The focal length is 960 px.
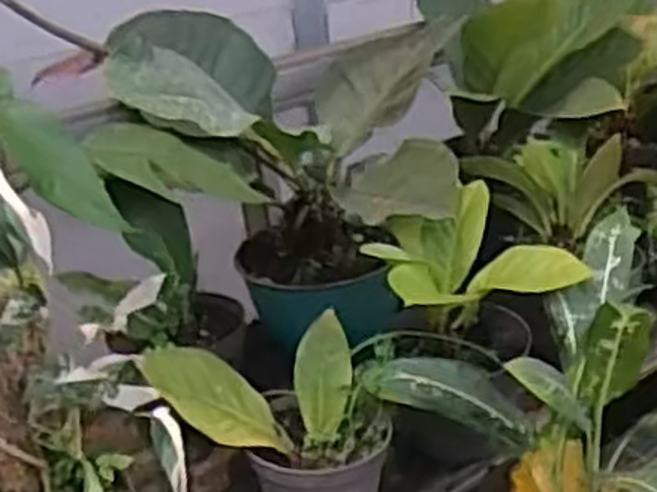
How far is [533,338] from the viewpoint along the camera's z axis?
3.872 feet

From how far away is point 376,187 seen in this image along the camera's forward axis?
4.198 ft

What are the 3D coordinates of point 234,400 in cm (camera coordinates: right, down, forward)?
(-10.0, 17.0, 107.6)

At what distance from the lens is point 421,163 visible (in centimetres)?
124.1

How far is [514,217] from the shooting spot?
1393 mm

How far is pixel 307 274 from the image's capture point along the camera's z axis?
135.3 cm

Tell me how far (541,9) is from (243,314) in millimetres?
608

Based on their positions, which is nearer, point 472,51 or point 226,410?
point 226,410

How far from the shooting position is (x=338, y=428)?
1.099 m

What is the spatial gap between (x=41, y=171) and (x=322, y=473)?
0.420 m

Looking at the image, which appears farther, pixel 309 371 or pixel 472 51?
pixel 472 51

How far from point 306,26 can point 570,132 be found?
0.788 m

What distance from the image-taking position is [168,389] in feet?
3.354

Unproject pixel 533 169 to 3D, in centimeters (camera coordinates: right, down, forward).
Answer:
(28.9, -10.8, 134.2)

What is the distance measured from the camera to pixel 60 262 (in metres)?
1.317

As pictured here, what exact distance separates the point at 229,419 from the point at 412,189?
14.30 inches

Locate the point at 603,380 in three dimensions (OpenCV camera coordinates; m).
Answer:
(0.291, 0.141, 0.983)

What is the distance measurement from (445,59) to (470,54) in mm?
117

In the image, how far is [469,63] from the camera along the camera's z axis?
1534 mm

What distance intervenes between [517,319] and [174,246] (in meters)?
0.456
